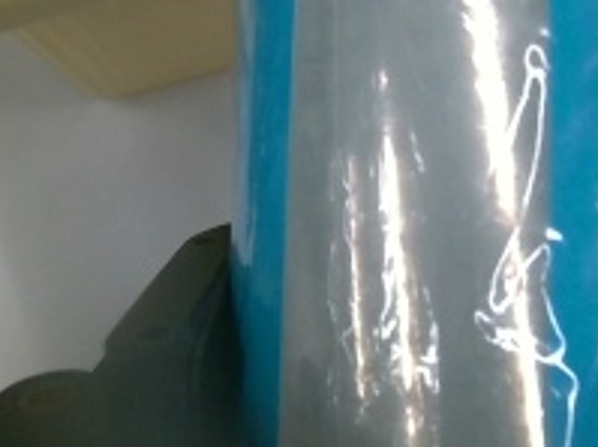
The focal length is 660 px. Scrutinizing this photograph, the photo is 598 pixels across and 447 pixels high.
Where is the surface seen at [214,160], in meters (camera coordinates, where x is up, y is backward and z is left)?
(0.029, -0.313, 0.038)

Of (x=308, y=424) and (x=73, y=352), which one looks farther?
(x=73, y=352)

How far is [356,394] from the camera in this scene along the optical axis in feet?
0.22

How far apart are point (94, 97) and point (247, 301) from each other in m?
0.26

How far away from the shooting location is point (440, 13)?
68mm

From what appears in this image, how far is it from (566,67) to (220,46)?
23.5cm

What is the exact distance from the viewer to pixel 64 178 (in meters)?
0.31

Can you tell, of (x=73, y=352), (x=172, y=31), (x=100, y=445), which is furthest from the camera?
(x=73, y=352)

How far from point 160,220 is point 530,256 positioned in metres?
0.26

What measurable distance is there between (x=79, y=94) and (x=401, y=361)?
283mm

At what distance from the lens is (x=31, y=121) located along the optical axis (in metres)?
0.31

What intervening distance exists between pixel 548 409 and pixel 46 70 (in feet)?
0.99

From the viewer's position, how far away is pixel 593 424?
0.06 meters

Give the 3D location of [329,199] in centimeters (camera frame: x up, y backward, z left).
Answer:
(0.3, -7.0, -0.3)

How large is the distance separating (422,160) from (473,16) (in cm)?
1.6

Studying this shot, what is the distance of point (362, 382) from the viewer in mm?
66

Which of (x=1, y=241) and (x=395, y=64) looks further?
(x=1, y=241)

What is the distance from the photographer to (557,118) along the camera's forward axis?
0.07 m

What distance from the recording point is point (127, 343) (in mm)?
74

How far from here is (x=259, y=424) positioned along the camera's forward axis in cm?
7.3

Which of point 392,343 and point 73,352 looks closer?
point 392,343

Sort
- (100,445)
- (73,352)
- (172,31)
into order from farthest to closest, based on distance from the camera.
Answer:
(73,352)
(172,31)
(100,445)

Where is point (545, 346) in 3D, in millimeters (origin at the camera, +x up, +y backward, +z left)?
(-12, -63, -25)
